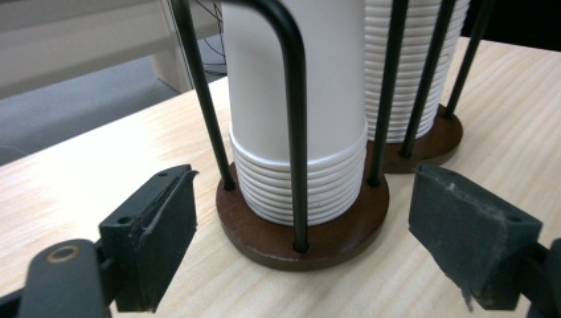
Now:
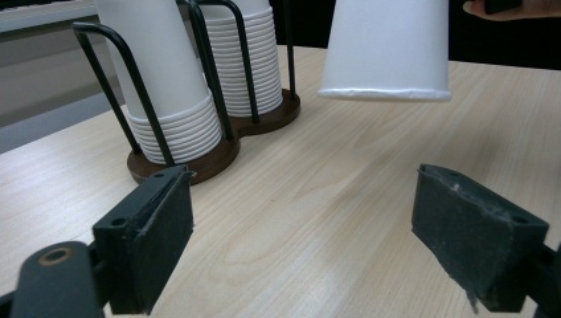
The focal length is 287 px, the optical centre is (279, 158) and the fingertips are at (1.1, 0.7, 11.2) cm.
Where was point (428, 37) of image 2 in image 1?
out of view
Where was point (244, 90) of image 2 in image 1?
[403, 106]
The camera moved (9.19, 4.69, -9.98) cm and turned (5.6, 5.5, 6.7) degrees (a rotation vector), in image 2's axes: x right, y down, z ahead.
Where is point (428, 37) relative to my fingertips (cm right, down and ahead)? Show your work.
Same point in image 1: out of view, so can't triangulate
Estimated depth ≈ 14.4 cm
Right of the camera = (x - centre x) × depth / focal length = (428 - 279) × 14.4 / 287 = 7.5 cm
Down from the camera = (y - centre y) × depth / focal length = (37 - 158) × 14.4 / 287 = -6.1 cm
From the fingertips = (right, down, depth) - fingertips = (7.5, -6.1, 14.4) - (1.1, 0.7, 11.2) = (6.4, -6.8, 3.2) cm
Is that point where the fingertips would close? no
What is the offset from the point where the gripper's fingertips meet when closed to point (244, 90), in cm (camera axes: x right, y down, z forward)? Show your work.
Same point in image 1: (403, 106)
Lens distortion: small
With the camera's turn undone = (403, 106) rotated by (-5.6, -5.5, -6.7) degrees = (365, 124)
Shift in x = 365 - 244 = 121 px
Pixels from centre = 365 - 279 = 86 px
Depth = (focal length × move right - pixels from centre × move ahead) / shift = (287 × 9.19 - 86 × (-9.98)) / 121 = (2637.53 - (-858.28)) / 121 = 3495.81 / 121 = 28.9 cm
Right of the camera = (x - centre x) × depth / focal length = (244 - 279) × 28.9 / 287 = -3.5 cm
Down from the camera = (y - centre y) × depth / focal length = (90 - 158) × 28.9 / 287 = -6.8 cm
From the fingertips = (right, down, depth) - fingertips = (-3.5, -6.8, 28.9) - (1.1, 0.7, 11.2) = (-4.6, -7.5, 17.7) cm
Is that point where the fingertips would close? no
